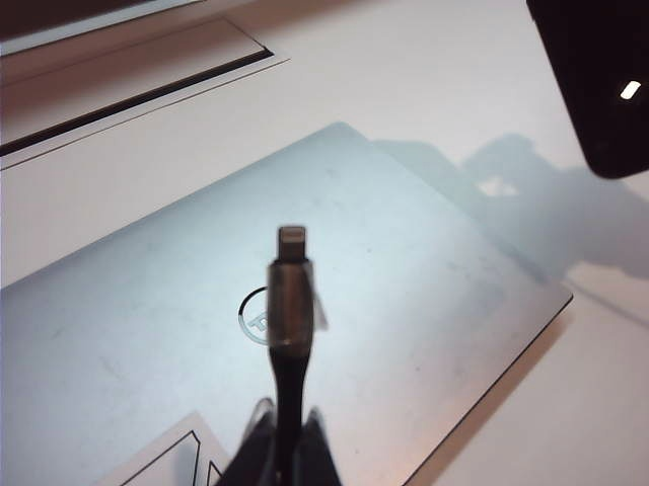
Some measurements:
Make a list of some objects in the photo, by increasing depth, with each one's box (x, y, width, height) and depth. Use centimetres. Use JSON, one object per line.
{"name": "white card", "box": [94, 412, 135, 74], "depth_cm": 22.4}
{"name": "silver laptop", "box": [2, 124, 569, 362], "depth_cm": 26.2}

